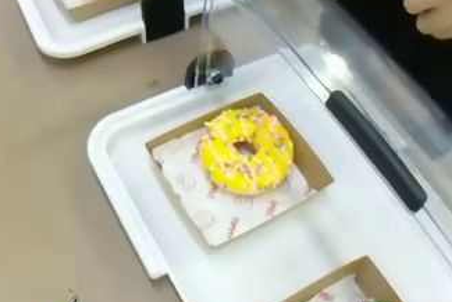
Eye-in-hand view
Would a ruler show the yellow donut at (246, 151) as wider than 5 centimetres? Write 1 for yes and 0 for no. 1
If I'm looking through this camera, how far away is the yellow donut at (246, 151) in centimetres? 51.0 centimetres
